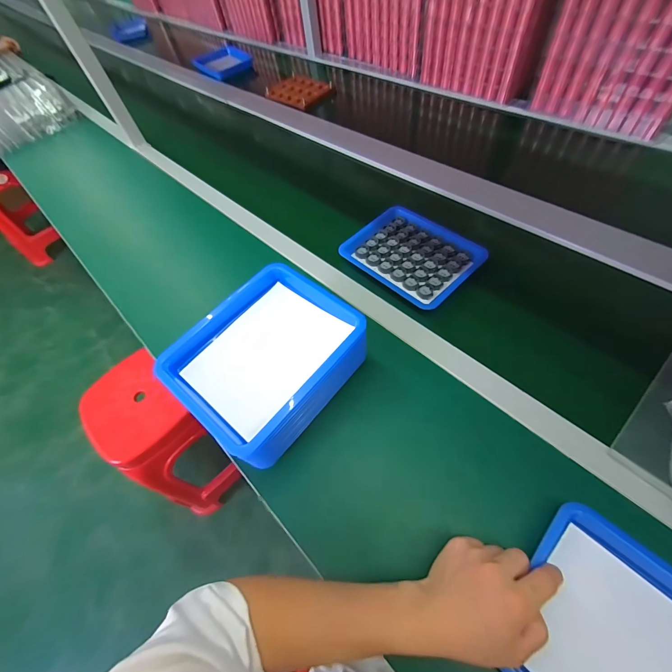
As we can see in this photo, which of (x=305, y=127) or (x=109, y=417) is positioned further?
(x=305, y=127)

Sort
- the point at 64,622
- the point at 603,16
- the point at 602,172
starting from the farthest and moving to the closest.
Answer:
the point at 64,622
the point at 602,172
the point at 603,16

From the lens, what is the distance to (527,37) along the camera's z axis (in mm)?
718

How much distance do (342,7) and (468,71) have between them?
0.506 m

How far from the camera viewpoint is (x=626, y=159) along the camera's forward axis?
0.731m

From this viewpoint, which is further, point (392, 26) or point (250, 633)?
point (392, 26)

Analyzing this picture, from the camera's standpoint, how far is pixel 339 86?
121.9cm

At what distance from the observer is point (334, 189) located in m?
1.362

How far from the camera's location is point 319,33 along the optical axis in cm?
111.7

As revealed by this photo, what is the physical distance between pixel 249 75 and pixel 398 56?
59.6cm

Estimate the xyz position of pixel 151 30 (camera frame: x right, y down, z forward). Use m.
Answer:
(-1.021, -1.691, 1.758)

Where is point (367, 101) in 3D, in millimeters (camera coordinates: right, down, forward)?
(119, -874, 1183)

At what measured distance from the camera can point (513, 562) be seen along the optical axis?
0.296 meters

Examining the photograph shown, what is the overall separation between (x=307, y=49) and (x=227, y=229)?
72.1 centimetres

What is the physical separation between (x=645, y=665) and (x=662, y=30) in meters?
0.960

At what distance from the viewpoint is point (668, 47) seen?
58.3 centimetres

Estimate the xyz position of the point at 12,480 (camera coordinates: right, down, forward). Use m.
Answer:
(-1.231, 0.548, 1.207)

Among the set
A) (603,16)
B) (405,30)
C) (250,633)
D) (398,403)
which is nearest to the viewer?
(250,633)

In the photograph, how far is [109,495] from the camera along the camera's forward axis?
1.150 m

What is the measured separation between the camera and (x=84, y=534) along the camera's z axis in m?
1.116

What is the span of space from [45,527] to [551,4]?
2.085 metres

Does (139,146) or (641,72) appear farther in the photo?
(139,146)

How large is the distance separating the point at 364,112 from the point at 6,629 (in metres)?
2.170
